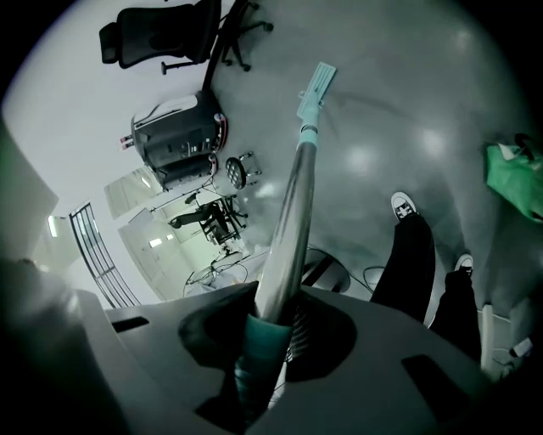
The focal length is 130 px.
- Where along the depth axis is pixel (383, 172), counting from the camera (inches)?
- Around 19.8 in.
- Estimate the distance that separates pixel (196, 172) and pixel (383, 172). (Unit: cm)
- Straight line: 245.4 cm.
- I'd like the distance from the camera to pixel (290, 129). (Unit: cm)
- Around 78.4 cm.
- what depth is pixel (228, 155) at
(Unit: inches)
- 63.6 in, roughly.
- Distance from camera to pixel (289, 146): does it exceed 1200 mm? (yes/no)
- no
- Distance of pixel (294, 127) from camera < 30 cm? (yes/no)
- no
